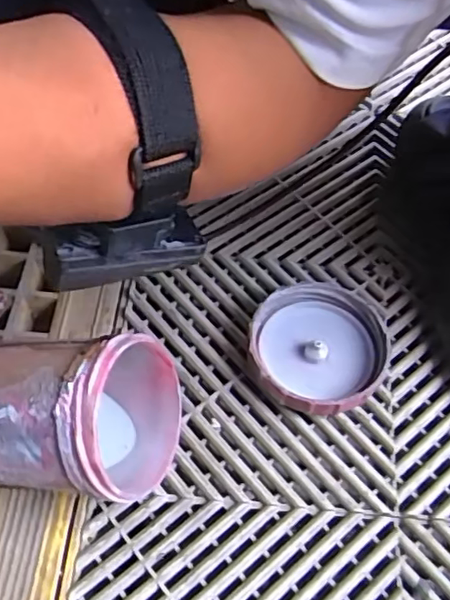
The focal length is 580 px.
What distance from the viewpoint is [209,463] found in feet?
1.219

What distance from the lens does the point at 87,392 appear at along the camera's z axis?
0.924 feet

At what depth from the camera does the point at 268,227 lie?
48.6 cm

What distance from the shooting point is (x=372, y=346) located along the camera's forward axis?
0.400m

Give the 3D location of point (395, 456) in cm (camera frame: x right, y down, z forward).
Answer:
(11.5, 10.5, 37.5)

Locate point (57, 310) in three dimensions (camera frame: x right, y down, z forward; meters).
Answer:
(-0.128, 0.009, 0.450)

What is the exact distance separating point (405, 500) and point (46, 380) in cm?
23.1

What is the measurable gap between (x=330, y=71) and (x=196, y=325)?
0.238m

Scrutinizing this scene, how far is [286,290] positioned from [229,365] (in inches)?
2.68

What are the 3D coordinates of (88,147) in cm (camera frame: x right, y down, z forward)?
(-4.3, -4.7, 18.8)

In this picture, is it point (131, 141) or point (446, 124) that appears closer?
point (131, 141)

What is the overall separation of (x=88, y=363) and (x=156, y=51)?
154 mm

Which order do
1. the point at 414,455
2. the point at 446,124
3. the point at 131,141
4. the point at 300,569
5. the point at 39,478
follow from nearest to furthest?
1. the point at 131,141
2. the point at 39,478
3. the point at 300,569
4. the point at 414,455
5. the point at 446,124

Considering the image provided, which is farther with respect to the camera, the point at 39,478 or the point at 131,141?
the point at 39,478

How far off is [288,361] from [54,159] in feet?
0.848

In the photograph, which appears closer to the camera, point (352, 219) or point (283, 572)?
point (283, 572)

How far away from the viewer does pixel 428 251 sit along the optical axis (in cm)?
43.5

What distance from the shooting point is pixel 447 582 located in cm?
32.9

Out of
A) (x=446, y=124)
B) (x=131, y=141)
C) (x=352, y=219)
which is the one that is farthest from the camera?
(x=352, y=219)

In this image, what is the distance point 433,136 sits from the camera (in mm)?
456

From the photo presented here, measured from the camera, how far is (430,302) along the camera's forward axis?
1.414 ft

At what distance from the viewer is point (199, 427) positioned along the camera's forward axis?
38.4cm

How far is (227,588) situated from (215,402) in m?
0.118
